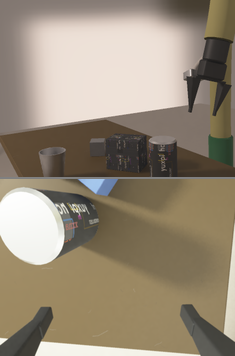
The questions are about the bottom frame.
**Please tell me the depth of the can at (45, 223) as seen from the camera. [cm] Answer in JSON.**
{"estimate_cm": 16.2}

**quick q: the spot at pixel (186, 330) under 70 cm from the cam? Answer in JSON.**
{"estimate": true}

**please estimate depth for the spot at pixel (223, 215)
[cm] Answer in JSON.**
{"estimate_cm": 22.4}

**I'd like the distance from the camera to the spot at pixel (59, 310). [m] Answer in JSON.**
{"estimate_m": 0.337}

